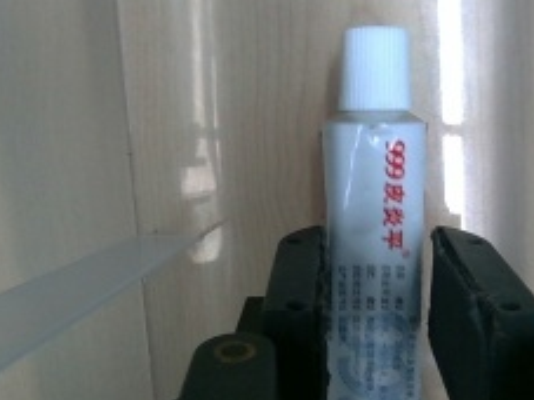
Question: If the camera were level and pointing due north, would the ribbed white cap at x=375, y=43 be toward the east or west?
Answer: East.

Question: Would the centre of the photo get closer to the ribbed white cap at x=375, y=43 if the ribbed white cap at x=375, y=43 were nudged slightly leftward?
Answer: Yes.

